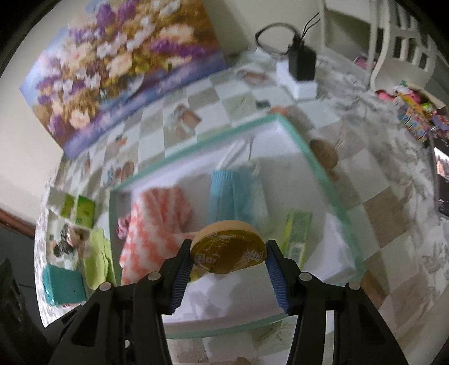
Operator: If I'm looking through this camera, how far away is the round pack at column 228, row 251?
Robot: 10.4 centimetres
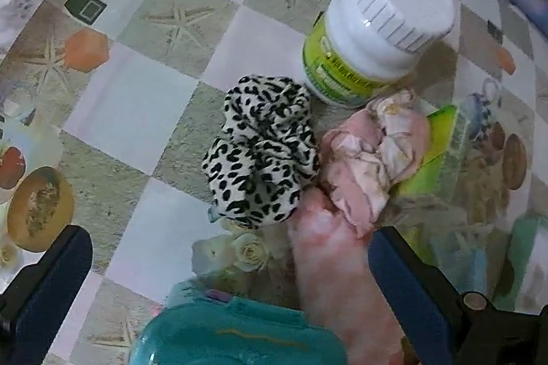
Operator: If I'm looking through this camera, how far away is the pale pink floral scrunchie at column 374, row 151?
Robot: 18.2 centimetres
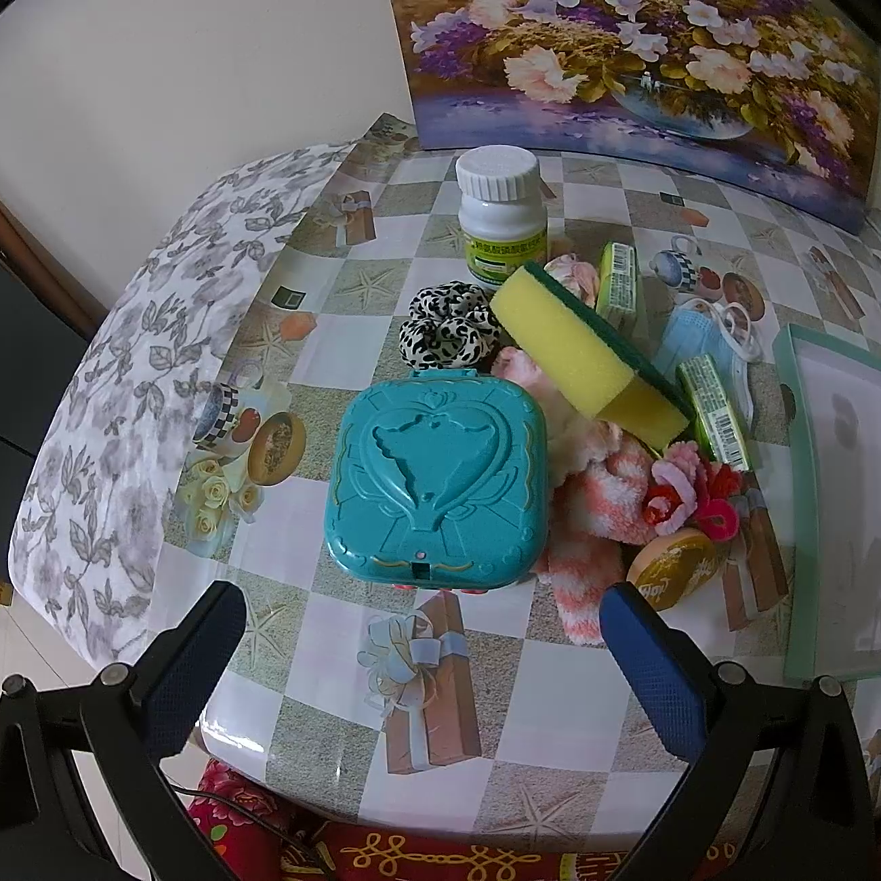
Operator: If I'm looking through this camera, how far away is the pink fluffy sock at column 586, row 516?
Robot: 16.0 centimetres
